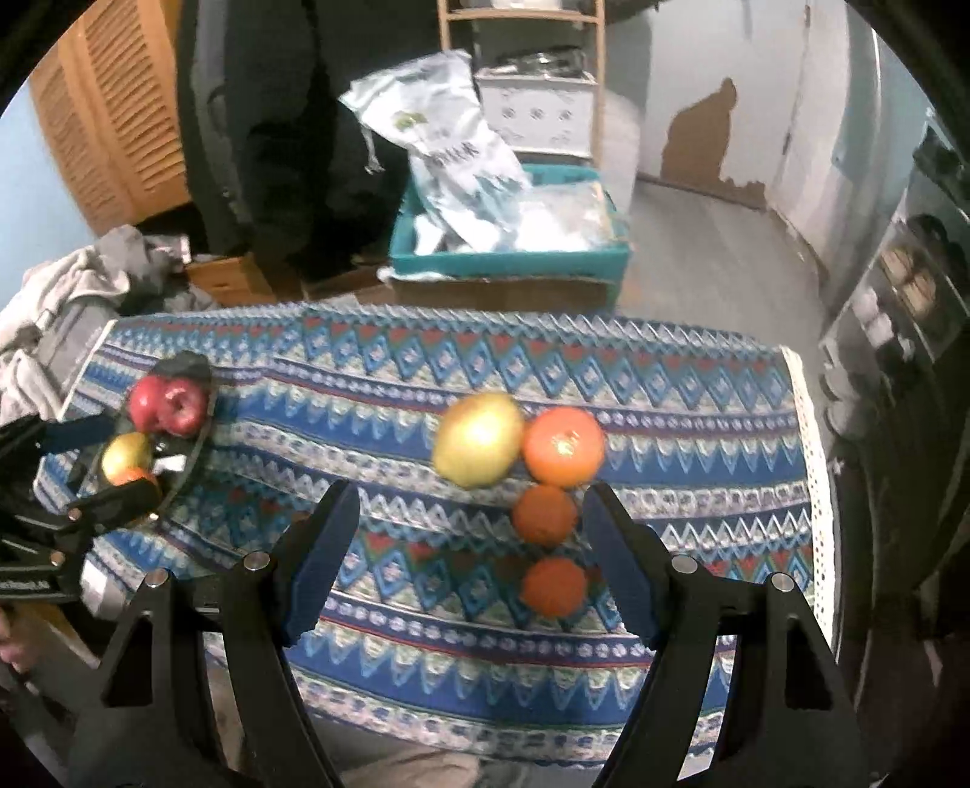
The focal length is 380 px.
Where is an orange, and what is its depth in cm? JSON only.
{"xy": [564, 450], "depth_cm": 27.2}
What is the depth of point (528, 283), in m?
0.528
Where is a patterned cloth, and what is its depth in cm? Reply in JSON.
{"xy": [425, 647], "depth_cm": 23.2}
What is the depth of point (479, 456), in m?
0.273
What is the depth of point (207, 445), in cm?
33.6
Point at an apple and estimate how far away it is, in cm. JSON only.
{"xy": [183, 403], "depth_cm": 32.7}
